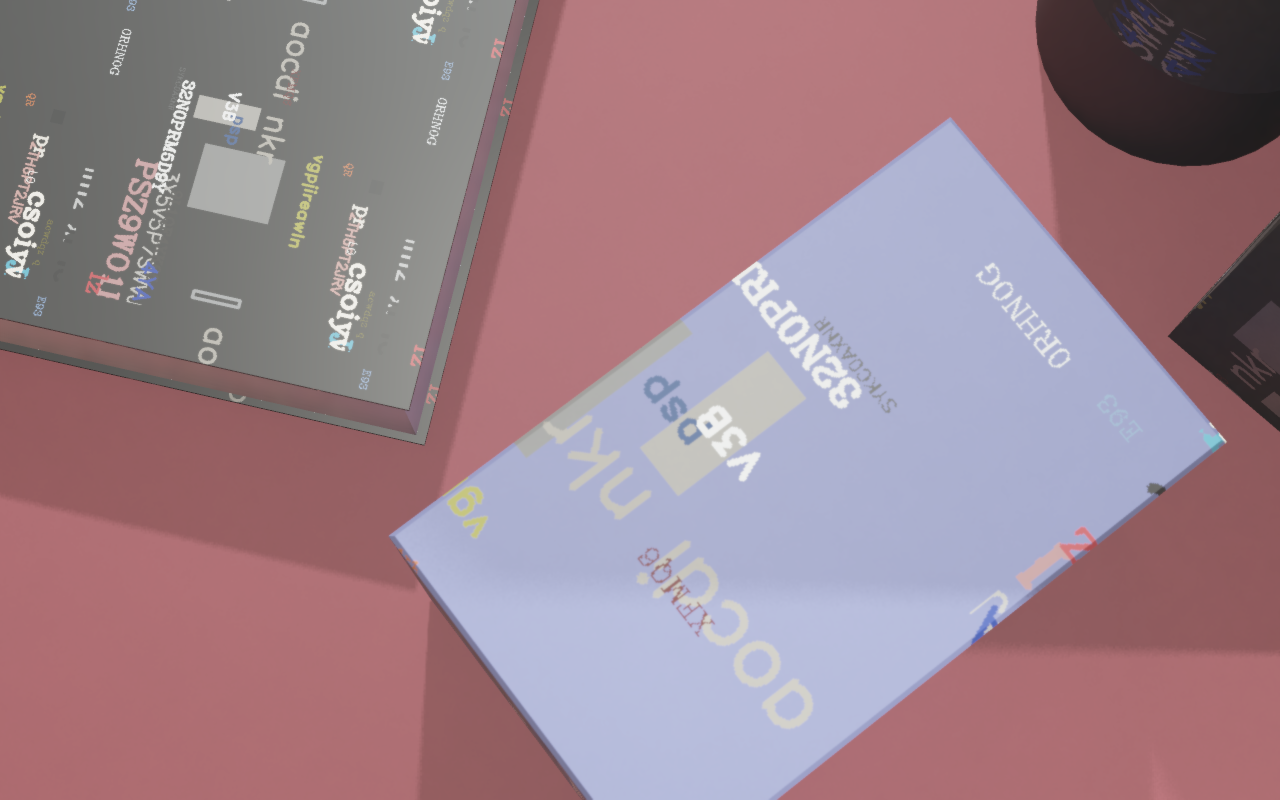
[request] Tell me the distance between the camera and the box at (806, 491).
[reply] 33 cm.
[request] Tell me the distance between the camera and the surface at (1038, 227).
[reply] 34 cm.
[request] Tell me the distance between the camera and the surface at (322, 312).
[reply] 38 cm.
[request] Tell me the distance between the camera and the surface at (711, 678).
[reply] 32 cm.
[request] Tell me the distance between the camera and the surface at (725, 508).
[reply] 33 cm.
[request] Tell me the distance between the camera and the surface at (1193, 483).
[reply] 41 cm.
